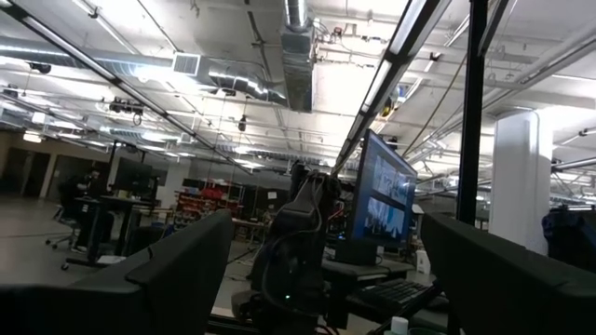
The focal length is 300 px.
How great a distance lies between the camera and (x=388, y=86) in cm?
199.6

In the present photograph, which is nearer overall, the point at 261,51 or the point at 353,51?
the point at 353,51

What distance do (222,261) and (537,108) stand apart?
155.39 inches

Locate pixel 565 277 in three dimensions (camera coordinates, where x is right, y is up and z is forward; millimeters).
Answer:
(54, -22, 61)

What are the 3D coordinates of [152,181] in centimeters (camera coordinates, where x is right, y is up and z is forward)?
(-170.0, -13.5, 343.6)

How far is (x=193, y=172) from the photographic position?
4.617 m

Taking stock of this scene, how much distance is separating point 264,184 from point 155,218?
167.7cm

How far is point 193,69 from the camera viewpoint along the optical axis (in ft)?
9.704

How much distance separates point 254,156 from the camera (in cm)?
482.4

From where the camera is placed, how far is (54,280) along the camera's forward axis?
2535 millimetres

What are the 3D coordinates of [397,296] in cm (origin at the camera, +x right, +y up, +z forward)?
(26.9, -35.2, 83.6)

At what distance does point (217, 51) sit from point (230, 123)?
5.336 ft

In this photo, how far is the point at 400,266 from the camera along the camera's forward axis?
3.827ft

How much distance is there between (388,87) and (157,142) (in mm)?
3858

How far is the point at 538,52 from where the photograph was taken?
2390 millimetres

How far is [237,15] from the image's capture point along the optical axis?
2477 mm

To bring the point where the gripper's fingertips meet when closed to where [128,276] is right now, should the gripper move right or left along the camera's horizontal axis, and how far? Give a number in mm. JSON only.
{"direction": "left", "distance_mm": 45}

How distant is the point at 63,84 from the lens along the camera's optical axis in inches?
157.13

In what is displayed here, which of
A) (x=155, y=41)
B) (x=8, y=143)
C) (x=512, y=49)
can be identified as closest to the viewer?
(x=512, y=49)

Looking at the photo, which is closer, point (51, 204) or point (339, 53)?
point (339, 53)

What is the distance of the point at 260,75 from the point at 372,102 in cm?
142.3

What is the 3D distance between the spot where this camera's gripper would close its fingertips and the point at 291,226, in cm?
34.7

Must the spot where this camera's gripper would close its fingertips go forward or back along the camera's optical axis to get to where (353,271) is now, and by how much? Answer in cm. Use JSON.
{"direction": "forward", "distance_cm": 82.9}

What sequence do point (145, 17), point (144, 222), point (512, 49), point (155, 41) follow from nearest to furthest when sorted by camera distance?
point (512, 49)
point (145, 17)
point (155, 41)
point (144, 222)

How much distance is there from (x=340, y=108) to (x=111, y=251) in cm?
306.8

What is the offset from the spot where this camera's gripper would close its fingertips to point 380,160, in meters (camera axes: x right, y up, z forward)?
(0.268, 0.053, 0.944)
